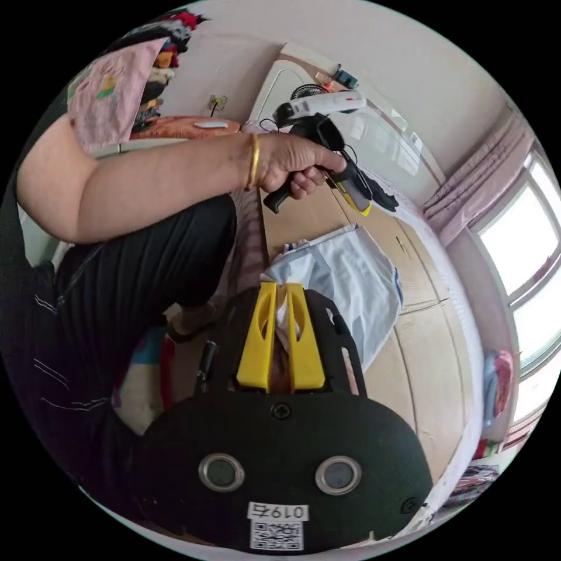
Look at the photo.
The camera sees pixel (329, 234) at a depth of 14 in.
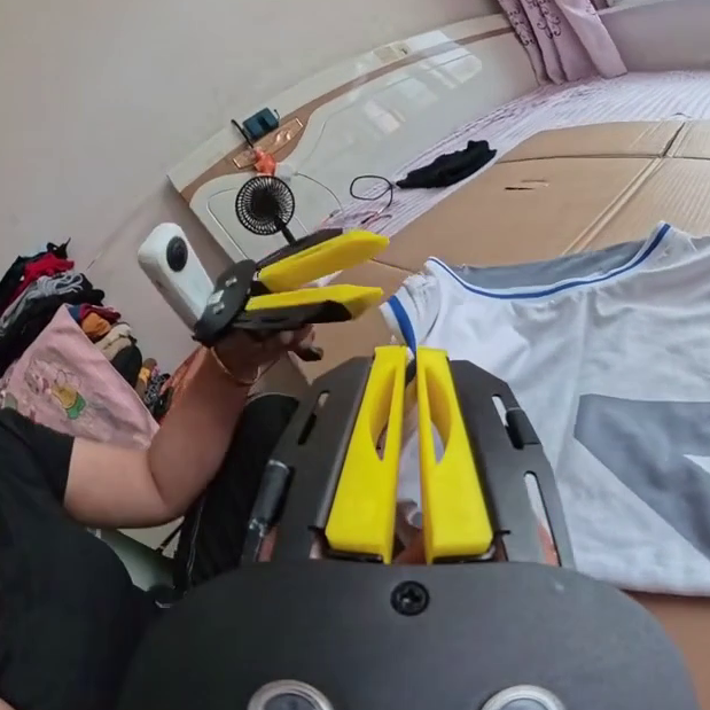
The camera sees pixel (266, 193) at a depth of 40 in.
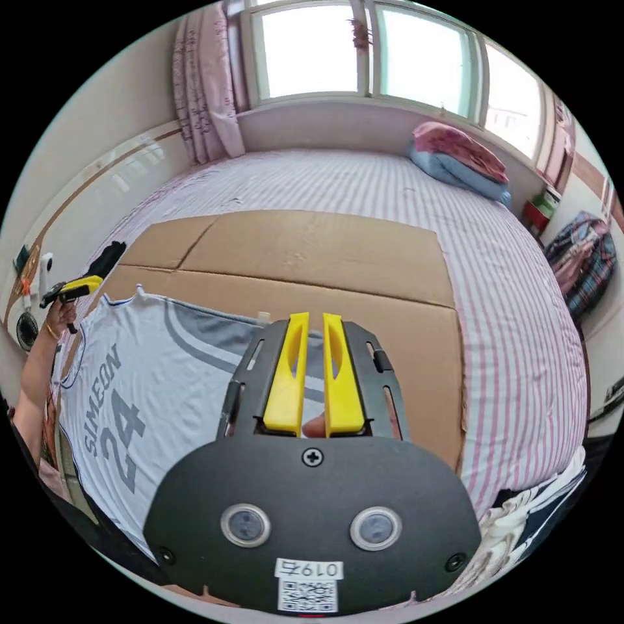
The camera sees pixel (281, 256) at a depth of 17 in.
